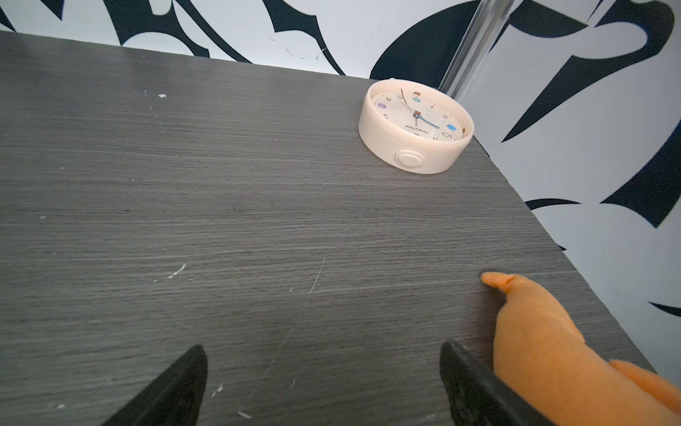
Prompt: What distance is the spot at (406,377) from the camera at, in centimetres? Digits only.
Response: 14.1

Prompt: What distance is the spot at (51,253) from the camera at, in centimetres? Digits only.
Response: 15.0

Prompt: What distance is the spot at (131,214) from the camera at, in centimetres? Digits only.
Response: 17.5

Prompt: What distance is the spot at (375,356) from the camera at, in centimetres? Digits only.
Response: 14.5

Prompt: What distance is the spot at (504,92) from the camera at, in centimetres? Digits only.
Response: 35.3

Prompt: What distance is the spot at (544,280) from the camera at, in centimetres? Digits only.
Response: 20.8

